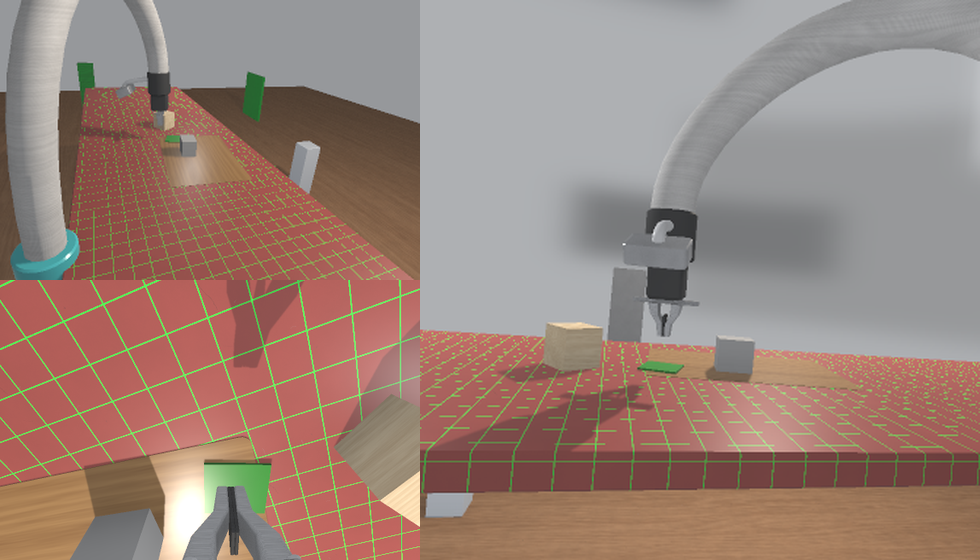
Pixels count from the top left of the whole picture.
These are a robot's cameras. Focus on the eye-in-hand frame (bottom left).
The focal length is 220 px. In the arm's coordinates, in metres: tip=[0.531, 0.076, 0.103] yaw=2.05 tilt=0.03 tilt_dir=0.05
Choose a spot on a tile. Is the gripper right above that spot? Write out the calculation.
Tile: pixel (238, 475)
Where the gripper would land: (226, 445)
Gap right in the picture ≈ 0.009 m
Gap up in the picture ≈ -0.027 m
Picture right, in the arm's axes = (cos(yaw), sin(yaw)) = (cos(2.05), sin(2.05)) = (-0.461, 0.887)
Picture up, in the arm's axes = (-sin(yaw), cos(yaw)) = (-0.887, -0.461)
Move = gap right × picture right + gap up × picture up = 0.009 × (-0.461, 0.887) + (-0.027) × (-0.887, -0.461) = (0.020, 0.020) m
New position = tip + move = (0.531, 0.076) + (0.020, 0.020) = (0.551, 0.096) m
Length of the move = √(0.020² + 0.020²) = 0.028 m
Lined up (within 0.02 m)? 0.028 ≥ 0.02, so no
